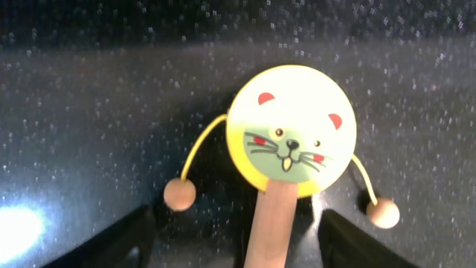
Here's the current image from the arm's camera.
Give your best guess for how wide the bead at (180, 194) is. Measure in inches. It measures about 0.5 in.
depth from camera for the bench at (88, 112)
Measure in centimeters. 9.4 cm or so.
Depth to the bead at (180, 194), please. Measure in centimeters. The camera is 9.1 cm from the bead at (180, 194).
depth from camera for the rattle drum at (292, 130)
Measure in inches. Roughly 3.3 in.
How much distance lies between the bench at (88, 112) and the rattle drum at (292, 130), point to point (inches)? ~3.1 in
